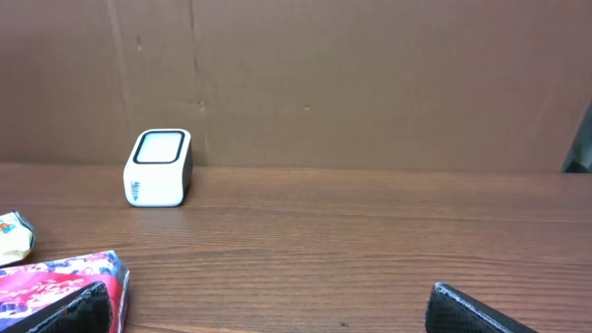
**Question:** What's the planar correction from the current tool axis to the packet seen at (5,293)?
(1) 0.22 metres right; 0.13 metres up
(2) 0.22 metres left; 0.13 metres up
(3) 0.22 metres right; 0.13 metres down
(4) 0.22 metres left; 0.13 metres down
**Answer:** 4

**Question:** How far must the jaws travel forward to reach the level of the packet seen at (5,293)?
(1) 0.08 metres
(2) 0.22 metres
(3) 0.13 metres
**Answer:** 3

